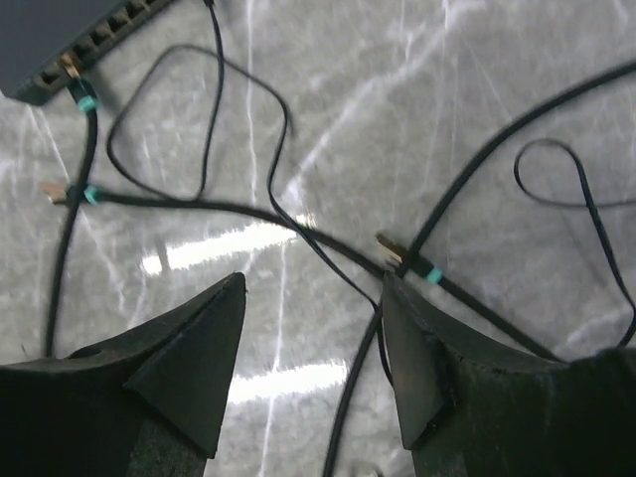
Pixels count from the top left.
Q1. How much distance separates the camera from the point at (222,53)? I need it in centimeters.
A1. Estimated at 25cm.

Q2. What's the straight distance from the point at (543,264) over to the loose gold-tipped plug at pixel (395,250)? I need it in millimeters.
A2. Roughly 82mm.

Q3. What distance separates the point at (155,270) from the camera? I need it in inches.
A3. Roughly 10in.

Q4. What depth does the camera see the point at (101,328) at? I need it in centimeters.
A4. About 27cm from the camera.

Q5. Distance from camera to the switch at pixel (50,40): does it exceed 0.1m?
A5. Yes.

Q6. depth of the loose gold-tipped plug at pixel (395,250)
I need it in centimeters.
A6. 23cm.

